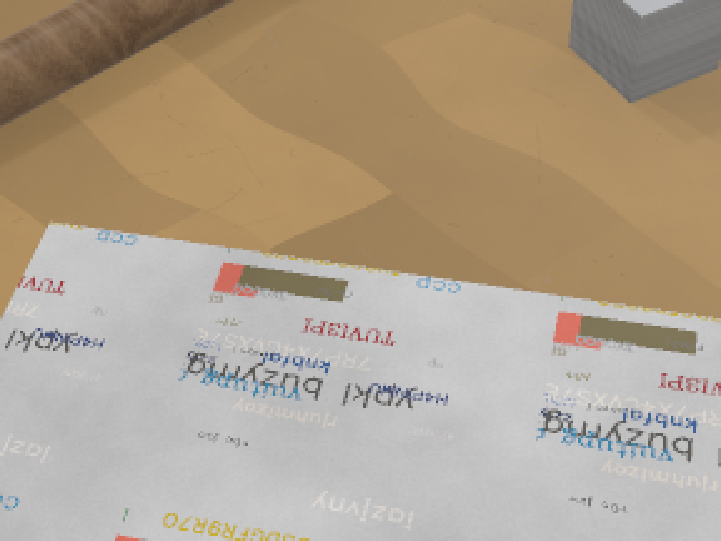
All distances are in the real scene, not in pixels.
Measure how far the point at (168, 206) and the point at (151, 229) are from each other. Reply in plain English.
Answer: The distance of the point at (168, 206) from the point at (151, 229) is about 1.1 cm.
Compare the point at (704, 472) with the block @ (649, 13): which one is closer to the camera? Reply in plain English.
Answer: For the point at (704, 472) versus the block @ (649, 13), closer to the camera is the point at (704, 472).
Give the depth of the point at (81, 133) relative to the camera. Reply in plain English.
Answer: Looking through the camera, the point at (81, 133) is about 50.7 cm away.
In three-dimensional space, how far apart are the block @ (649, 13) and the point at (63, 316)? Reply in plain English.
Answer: The actual distance between the block @ (649, 13) and the point at (63, 316) is close to 20.1 cm.
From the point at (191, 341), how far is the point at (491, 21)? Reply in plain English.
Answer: Going straight from the point at (191, 341) to the point at (491, 21) covers 17.3 cm.
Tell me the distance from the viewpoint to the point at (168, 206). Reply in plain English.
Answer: The estimated depth of the point at (168, 206) from the camera is 48.2 cm.
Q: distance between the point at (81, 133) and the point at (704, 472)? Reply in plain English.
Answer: Measured in 3D, the distance from the point at (81, 133) to the point at (704, 472) is 22.5 cm.
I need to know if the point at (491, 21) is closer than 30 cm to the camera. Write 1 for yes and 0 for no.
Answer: 0
